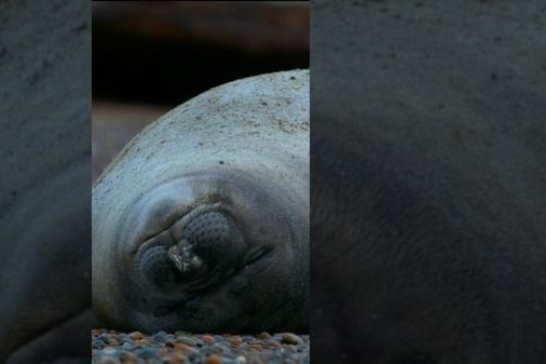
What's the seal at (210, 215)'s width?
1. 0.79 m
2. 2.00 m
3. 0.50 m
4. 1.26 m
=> 3.
